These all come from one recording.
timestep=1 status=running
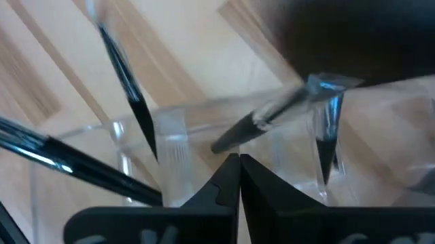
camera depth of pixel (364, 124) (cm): 18.0
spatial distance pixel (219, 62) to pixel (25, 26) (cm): 16.9
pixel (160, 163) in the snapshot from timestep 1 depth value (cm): 17.5
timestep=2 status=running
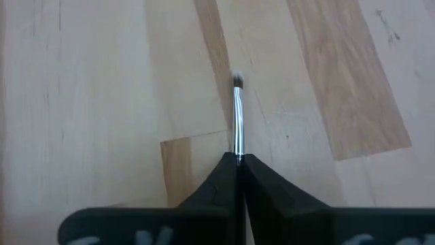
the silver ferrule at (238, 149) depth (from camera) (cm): 10.2
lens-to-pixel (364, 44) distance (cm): 12.2
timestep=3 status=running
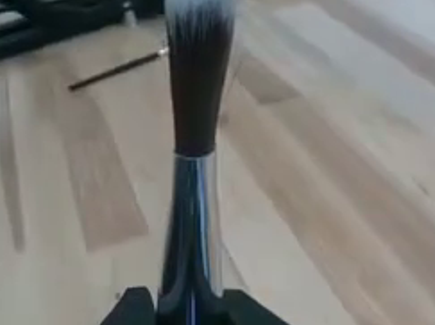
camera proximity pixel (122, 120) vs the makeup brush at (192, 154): makeup brush at (192, 154)
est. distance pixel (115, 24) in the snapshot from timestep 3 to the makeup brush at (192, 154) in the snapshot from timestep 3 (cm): 69.3
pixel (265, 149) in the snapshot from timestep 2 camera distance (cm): 10.6
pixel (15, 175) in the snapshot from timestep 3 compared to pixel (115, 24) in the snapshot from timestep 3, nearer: pixel (15, 175) in the snapshot from timestep 3
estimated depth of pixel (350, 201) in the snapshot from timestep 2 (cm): 10.3
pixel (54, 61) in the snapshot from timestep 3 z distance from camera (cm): 68.8
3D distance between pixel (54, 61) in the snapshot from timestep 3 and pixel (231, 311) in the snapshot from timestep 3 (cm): 64.2
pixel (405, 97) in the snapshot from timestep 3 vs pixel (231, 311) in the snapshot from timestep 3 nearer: pixel (231, 311) in the snapshot from timestep 3
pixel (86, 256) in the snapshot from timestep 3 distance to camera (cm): 40.2
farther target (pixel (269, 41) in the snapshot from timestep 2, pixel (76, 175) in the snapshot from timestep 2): pixel (269, 41) in the snapshot from timestep 2
